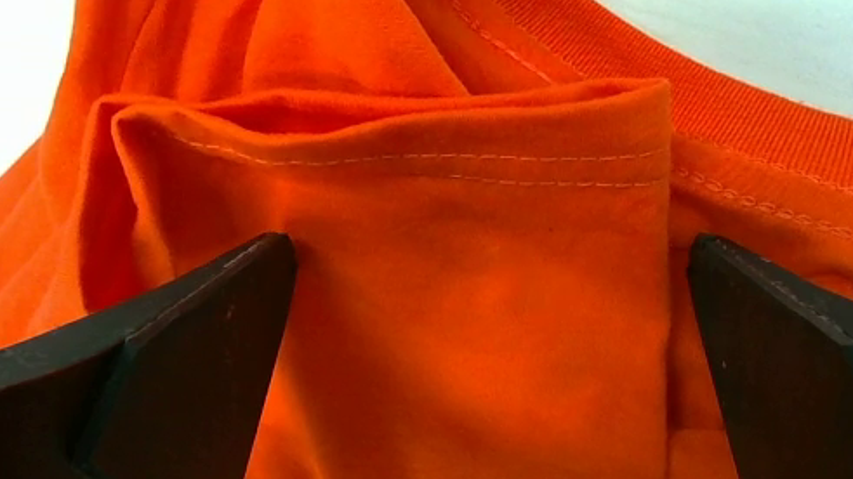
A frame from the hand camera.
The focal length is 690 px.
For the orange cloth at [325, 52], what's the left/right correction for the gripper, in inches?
left: 1.3 in
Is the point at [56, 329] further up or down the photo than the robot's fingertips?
down
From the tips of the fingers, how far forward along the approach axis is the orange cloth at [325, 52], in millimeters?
28 mm
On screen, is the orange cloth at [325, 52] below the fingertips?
no
